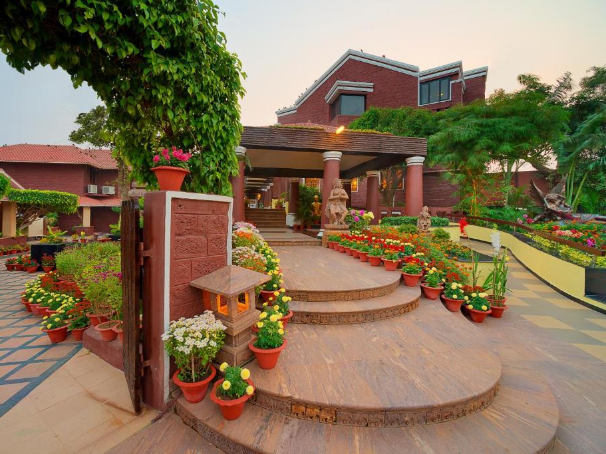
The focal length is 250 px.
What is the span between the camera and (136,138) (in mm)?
3187

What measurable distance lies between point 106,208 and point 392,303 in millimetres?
24279

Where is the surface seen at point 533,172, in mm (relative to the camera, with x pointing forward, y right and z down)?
(19451, 16989, -4046)

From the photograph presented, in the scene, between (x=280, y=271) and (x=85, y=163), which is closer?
(x=280, y=271)

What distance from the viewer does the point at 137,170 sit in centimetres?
333

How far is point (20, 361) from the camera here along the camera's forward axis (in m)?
3.00

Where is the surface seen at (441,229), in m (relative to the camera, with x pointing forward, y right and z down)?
(9.41, 5.02, 0.10)

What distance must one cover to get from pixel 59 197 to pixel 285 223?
12775mm

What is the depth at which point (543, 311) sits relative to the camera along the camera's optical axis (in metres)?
5.60

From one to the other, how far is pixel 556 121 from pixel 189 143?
19.5 meters

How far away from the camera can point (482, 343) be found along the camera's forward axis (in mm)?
3278

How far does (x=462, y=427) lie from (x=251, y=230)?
472cm

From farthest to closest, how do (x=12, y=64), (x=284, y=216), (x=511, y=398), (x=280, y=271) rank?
(x=284, y=216)
(x=280, y=271)
(x=511, y=398)
(x=12, y=64)

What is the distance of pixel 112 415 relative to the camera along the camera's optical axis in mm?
2199

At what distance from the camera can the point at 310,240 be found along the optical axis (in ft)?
28.9

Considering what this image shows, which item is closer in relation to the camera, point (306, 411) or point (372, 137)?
point (306, 411)

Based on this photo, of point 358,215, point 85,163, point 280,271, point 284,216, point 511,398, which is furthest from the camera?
point 85,163

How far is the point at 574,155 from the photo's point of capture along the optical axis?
15.2 m

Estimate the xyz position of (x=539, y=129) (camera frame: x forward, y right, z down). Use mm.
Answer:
(14626, 13127, -5411)

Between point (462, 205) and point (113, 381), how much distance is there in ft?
58.8

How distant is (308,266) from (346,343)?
103 inches

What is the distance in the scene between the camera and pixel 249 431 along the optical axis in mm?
1896

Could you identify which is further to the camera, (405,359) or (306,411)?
(405,359)
